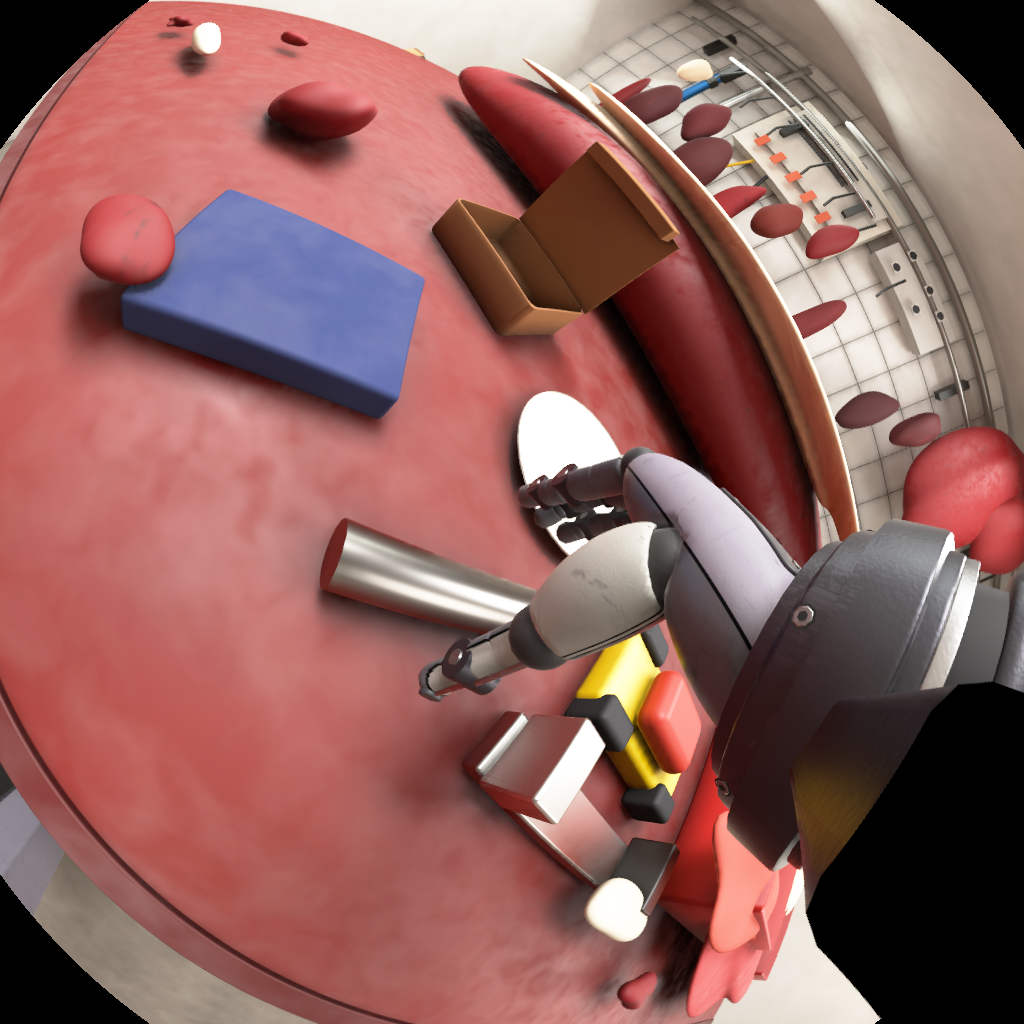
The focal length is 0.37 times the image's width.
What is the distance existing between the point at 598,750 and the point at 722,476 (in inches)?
21.41

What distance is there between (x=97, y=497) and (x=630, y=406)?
58.3 centimetres

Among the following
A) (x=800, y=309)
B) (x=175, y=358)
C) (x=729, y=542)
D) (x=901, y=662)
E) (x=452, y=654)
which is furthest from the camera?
(x=800, y=309)

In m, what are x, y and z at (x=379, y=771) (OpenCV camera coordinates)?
(-0.069, 0.135, 0.156)

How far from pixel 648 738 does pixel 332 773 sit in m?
0.23

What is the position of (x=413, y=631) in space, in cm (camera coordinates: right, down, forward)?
(-5.5, 6.7, 19.9)

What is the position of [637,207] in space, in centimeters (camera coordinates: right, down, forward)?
(12.2, -29.6, 27.0)

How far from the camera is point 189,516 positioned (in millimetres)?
131

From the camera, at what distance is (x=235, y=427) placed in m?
0.16

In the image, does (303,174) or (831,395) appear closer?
(303,174)

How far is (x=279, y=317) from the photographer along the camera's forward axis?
0.521 ft

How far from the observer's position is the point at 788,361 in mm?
458

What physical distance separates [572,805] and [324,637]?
0.20 meters

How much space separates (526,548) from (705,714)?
406mm

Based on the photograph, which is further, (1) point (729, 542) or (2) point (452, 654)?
(2) point (452, 654)

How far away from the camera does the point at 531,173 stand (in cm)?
51.3

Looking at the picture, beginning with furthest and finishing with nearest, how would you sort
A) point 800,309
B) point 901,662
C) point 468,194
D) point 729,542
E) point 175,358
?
point 800,309
point 468,194
point 175,358
point 729,542
point 901,662

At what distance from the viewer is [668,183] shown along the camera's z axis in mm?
442

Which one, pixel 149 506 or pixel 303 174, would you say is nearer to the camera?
pixel 149 506

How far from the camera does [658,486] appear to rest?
91mm

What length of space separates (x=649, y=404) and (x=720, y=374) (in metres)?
0.14

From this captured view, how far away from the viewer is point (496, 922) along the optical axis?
150 millimetres

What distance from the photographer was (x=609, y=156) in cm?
25.1
